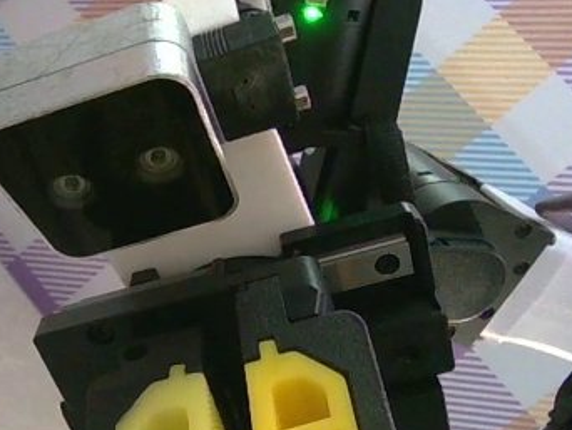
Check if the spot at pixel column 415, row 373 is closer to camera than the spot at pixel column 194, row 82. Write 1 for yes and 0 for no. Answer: 0
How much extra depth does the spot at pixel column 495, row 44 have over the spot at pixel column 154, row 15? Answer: It's 64.4 centimetres farther away.
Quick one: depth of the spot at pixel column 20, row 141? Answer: The camera is 11.1 centimetres from the spot at pixel column 20, row 141.
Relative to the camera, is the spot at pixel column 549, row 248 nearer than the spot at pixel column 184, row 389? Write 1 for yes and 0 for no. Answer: 0
